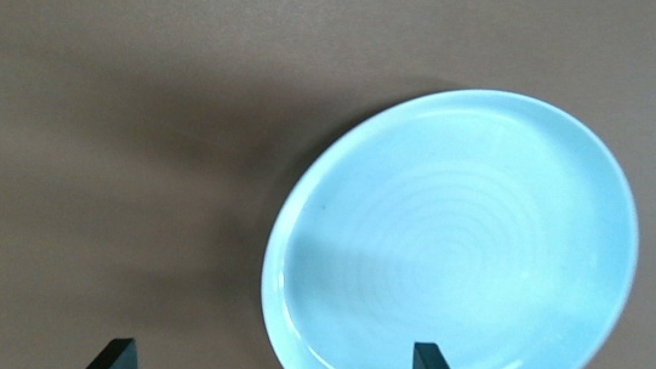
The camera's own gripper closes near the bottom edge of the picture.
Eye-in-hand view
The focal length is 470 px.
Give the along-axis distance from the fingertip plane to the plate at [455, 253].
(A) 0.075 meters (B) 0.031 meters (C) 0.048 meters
A
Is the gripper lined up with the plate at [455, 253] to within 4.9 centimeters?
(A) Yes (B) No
B
